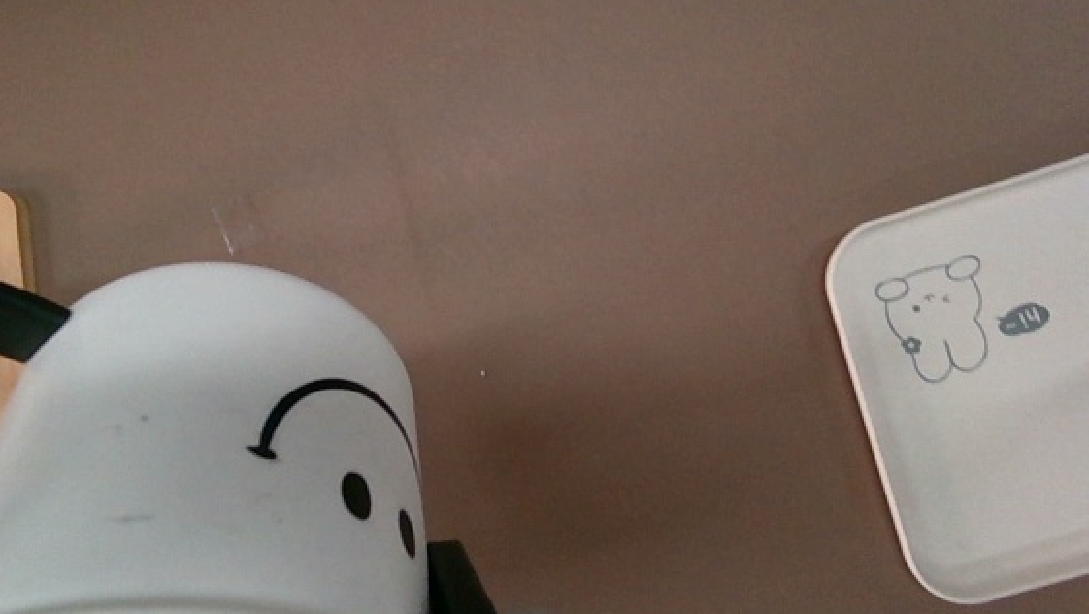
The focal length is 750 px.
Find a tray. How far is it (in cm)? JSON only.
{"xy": [994, 409], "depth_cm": 41.5}
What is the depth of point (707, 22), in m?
0.42
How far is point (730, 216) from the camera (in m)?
0.42
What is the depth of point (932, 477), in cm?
41.7
